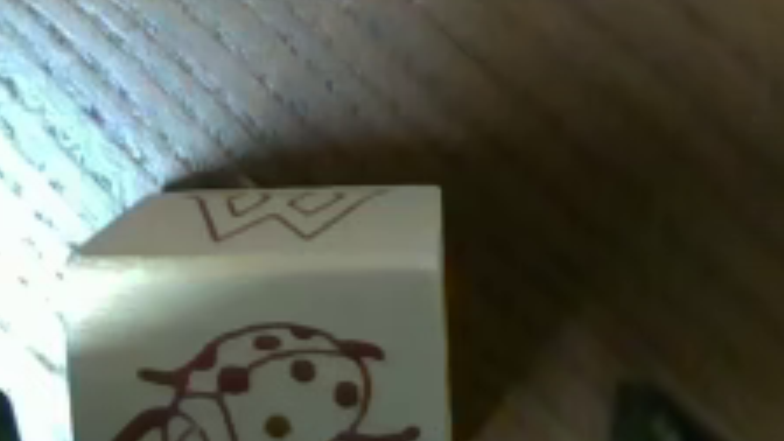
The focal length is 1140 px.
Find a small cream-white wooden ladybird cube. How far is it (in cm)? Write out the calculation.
Pixel: (253, 299)
Edges: (76, 409), (447, 401)
Span in the image = sqrt((447 - 76)^2 + (409 - 401)^2) = 371 px
Actual span ≈ 3.0 cm
Depth = focal length * actual span / span in the image = 1140 * 3.0 / 371 = 9.2 cm
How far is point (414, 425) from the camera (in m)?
0.090
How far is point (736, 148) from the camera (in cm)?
11.4
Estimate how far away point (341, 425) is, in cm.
9.1
